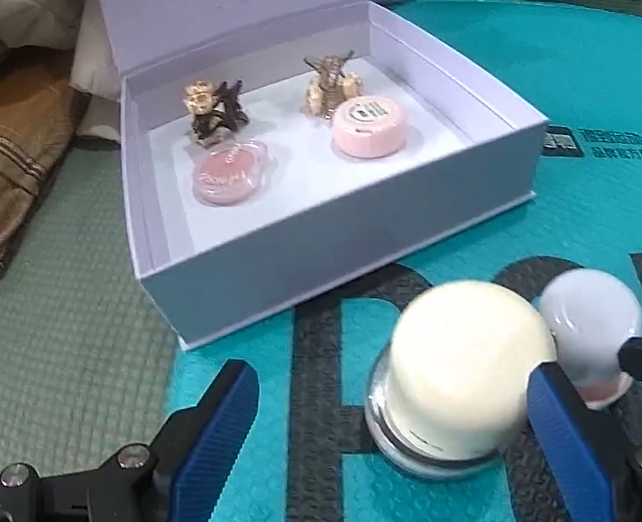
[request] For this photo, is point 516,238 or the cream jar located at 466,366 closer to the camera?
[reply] the cream jar located at 466,366
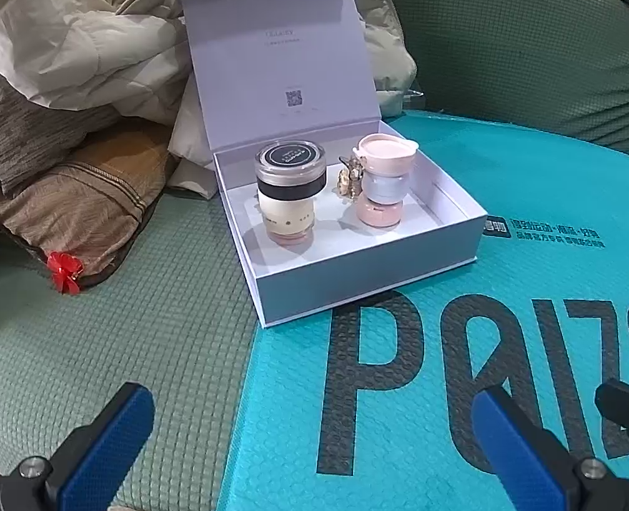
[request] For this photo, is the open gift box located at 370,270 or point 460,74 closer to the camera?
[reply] the open gift box located at 370,270
